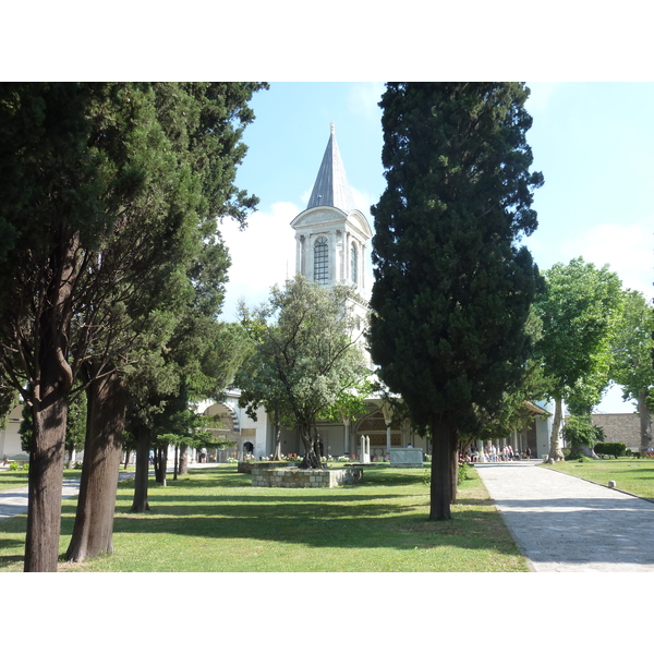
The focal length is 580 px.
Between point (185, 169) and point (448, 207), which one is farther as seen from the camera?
point (448, 207)

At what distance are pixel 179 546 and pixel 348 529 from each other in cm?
281

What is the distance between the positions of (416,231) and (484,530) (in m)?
5.17

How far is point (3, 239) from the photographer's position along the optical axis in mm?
4320

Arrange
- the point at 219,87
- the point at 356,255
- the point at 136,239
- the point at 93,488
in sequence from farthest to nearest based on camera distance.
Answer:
the point at 356,255
the point at 219,87
the point at 93,488
the point at 136,239

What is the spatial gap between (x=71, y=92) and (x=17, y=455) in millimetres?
44105

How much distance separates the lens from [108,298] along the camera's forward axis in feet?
21.6

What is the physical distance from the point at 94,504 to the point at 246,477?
18.0 meters

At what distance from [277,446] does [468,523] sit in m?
25.6

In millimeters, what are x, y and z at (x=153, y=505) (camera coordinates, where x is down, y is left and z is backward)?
(4424, 4315, -14320)

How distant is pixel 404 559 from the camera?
6969mm

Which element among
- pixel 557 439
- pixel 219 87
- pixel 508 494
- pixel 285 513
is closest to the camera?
pixel 219 87

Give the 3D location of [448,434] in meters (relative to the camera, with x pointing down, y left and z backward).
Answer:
(1.96, -2.22, -10.52)

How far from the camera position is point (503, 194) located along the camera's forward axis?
420 inches

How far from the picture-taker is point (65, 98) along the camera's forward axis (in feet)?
16.1

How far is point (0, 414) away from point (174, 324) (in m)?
2.71

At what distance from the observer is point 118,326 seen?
6691 millimetres

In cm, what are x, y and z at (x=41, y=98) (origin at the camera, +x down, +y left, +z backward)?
(-180, 225, -455)

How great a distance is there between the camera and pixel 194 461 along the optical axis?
42406mm

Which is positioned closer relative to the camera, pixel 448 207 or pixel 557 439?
pixel 448 207

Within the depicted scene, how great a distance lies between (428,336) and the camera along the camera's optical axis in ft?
32.6

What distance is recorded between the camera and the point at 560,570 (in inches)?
240

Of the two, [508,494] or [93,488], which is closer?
[93,488]
